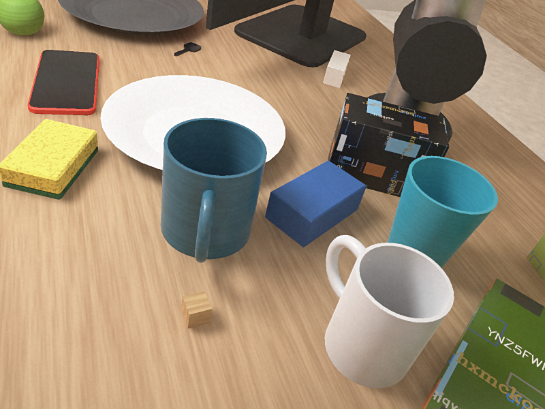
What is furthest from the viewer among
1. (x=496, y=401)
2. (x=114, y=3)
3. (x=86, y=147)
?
(x=114, y=3)

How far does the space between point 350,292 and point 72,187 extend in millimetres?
291

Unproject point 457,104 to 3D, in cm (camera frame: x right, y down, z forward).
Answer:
(29.2, -15.8, 76.2)

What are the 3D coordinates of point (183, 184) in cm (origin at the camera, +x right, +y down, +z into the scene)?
(-7.0, -1.6, 38.0)

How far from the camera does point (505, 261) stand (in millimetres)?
500

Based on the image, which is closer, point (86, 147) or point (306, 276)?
point (306, 276)

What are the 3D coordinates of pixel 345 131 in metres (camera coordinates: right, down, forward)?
(0.078, -0.078, 0.510)

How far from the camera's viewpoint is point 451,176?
0.453 meters

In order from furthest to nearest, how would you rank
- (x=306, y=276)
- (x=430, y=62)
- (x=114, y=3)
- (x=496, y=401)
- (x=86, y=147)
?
(x=114, y=3)
(x=430, y=62)
(x=86, y=147)
(x=306, y=276)
(x=496, y=401)

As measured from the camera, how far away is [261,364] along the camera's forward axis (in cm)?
36.2

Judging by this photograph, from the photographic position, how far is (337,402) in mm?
350

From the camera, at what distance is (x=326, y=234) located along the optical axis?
1.579ft

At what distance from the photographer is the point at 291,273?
1.428 ft

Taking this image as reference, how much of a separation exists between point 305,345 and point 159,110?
0.348m

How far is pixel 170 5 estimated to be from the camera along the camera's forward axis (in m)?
0.836

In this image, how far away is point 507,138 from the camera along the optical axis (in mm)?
707

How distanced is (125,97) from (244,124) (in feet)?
0.477

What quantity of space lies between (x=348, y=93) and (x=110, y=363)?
14.72 inches

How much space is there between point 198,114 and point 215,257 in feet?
0.767

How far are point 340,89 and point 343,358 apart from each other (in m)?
0.471

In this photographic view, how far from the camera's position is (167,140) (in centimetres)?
39.7

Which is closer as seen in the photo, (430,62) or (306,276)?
(306,276)

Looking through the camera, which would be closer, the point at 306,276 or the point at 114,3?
the point at 306,276
